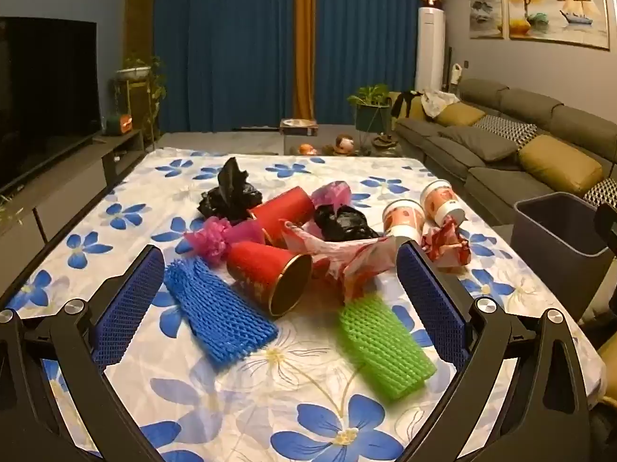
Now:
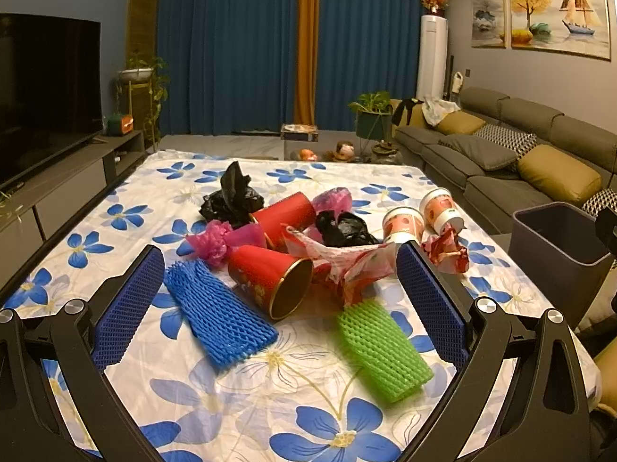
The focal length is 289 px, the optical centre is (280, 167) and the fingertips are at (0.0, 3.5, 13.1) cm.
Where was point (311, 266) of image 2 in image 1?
[310, 262]
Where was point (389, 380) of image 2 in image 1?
[391, 377]
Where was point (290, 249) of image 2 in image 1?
[289, 244]
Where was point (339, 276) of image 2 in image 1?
[339, 271]
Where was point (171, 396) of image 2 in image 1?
[171, 396]
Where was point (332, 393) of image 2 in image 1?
[333, 391]
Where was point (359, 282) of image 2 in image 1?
[359, 277]
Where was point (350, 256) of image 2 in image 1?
[349, 250]
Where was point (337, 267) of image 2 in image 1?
[337, 262]
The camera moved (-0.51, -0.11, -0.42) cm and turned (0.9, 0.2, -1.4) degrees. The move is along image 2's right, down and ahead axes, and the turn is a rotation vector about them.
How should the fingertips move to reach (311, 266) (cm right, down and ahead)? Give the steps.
In image 1: (310, 262)
Lens distortion: small
With the camera's turn undone = (310, 262) rotated by (-0.9, -0.2, 1.4) degrees = (307, 268)
Parallax in x = 307 - 311 = -4 px, too small to triangulate
Depth by eye ~ 32.1 cm
Right of the camera ~ 3.5 cm
Down from the camera ~ 11.6 cm
Offset = (right, down, depth) - fingertips = (3.5, 11.6, 32.1) - (0.0, 3.5, 13.1) = (3.5, 8.1, 19.0) cm
Between the fingers? no
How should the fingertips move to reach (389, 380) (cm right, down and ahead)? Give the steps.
In image 1: (391, 377)
Lens distortion: too large to triangulate
Depth by eye ~ 20.3 cm
Right of the camera ~ 10.4 cm
Down from the camera ~ 20.3 cm
Offset = (right, down, depth) - fingertips = (10.4, 20.3, 20.3) - (0.0, 3.5, 13.1) = (10.4, 16.8, 7.2) cm
Between the fingers? no
